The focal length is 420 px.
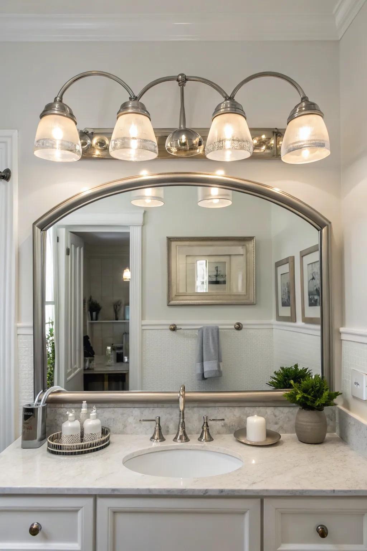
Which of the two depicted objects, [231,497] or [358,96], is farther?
[358,96]

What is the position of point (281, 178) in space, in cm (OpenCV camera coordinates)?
(42, -42, 181)

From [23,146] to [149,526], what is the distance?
1.53 meters

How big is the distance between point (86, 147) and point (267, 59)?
0.87 m

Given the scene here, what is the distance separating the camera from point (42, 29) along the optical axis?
1.79m

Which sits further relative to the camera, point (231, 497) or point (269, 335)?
point (269, 335)

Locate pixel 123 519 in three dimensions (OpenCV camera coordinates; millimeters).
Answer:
(-181, 741, 1273)

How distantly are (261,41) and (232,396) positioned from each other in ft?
4.99

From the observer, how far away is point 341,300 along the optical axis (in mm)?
1768

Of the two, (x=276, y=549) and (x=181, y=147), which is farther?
(x=181, y=147)

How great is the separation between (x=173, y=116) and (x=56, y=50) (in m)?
0.58

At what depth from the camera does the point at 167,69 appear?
5.95 feet

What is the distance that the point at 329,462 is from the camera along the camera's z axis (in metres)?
1.42

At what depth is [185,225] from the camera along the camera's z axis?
1766 millimetres

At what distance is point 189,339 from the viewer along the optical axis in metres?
1.75

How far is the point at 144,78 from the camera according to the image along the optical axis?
5.96 feet

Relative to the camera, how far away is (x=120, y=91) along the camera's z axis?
5.95ft

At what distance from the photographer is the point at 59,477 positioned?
1308 millimetres

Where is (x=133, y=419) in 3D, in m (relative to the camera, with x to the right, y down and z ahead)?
(-0.20, 0.59, 1.73)

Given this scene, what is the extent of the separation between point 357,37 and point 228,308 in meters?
1.17

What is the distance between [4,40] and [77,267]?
1031 millimetres
